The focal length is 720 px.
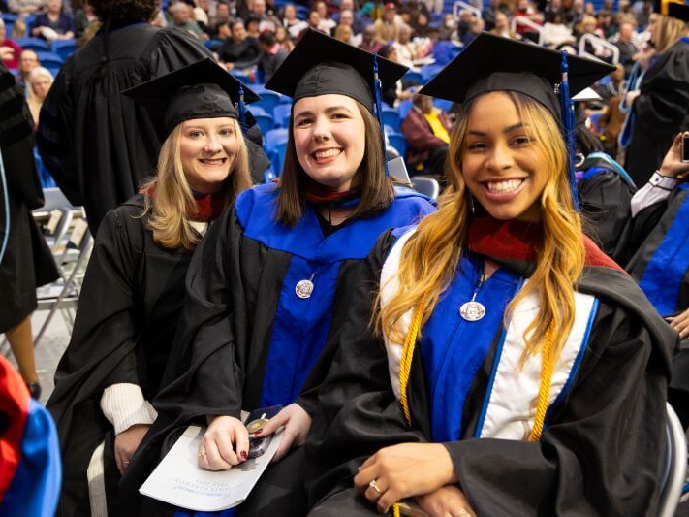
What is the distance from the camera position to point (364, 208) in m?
2.32

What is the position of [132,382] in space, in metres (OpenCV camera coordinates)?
(-0.71, 0.42, 2.43)

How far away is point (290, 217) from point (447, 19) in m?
14.8

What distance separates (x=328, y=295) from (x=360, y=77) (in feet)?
2.53

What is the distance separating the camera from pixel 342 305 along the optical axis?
2139mm

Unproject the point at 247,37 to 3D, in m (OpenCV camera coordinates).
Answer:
(-1.56, -3.55, 11.62)

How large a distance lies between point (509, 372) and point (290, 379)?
79 centimetres

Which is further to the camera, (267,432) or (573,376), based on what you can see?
(267,432)

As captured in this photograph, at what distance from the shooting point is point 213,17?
13.0 m

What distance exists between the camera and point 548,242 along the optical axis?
1735 millimetres

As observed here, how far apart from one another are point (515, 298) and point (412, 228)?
453 millimetres

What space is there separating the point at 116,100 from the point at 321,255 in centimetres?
203

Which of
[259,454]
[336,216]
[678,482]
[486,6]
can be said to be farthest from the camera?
[486,6]

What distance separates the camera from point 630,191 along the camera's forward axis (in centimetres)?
388

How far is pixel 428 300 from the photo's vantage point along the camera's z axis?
1.80 meters

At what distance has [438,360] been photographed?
5.73ft

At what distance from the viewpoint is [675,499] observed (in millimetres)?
1532

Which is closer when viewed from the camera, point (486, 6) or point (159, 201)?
point (159, 201)

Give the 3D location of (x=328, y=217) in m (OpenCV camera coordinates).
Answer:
(-0.05, -0.13, 2.38)

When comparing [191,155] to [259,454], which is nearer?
[259,454]

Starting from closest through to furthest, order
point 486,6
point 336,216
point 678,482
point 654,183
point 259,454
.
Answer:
1. point 678,482
2. point 259,454
3. point 336,216
4. point 654,183
5. point 486,6

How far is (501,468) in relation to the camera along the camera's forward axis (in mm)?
1558

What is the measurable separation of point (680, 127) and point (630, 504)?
532 cm
